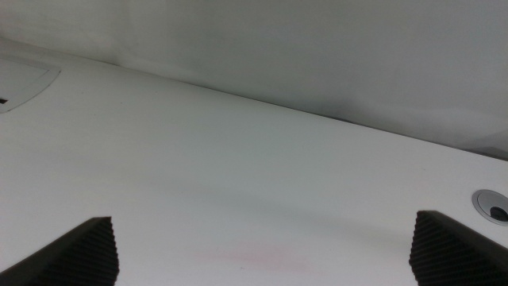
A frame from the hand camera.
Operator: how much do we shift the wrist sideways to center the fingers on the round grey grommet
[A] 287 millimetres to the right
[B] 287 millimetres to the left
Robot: A
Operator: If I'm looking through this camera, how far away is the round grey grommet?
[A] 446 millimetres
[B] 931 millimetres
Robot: A
